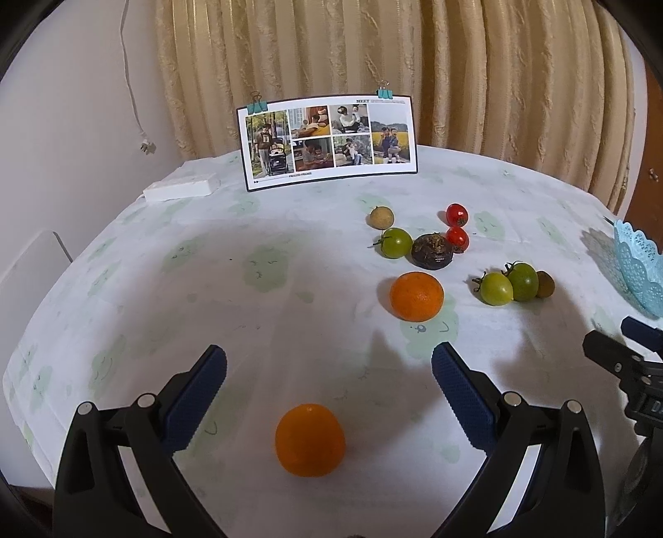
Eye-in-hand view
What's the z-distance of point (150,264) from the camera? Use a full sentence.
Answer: The distance between the lens and point (150,264) is 26.3 centimetres.
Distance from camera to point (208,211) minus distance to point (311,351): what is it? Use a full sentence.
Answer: The depth gap between point (311,351) and the farther point (208,211) is 17.9 centimetres.
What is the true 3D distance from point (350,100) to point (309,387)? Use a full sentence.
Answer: The Euclidean distance from point (350,100) to point (309,387) measures 40.7 centimetres.
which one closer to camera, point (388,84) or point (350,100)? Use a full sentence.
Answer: Of point (388,84) and point (350,100), the lower depth value goes to point (350,100).
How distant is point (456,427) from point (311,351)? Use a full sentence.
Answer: Point (311,351) and point (456,427) are 11.1 centimetres apart.
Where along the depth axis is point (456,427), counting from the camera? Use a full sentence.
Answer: The distance between the lens and point (456,427) is 12.0 centimetres.
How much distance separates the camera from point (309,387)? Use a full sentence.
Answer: The estimated depth of point (309,387) from the camera is 15.1 centimetres.
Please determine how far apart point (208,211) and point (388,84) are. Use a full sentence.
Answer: The distance from point (208,211) to point (388,84) is 71.7 centimetres.
